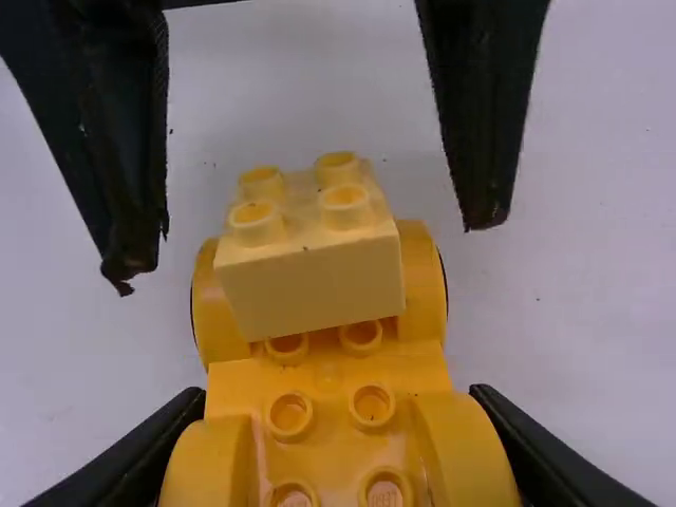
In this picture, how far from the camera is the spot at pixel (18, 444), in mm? 98 millimetres
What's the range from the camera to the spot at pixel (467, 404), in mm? 77 millimetres
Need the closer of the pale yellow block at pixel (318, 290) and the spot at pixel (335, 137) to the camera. the pale yellow block at pixel (318, 290)
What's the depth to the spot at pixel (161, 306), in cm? 12.2 centimetres
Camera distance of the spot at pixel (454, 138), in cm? 8.2 centimetres
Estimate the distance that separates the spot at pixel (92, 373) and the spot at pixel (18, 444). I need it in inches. 0.8 inches
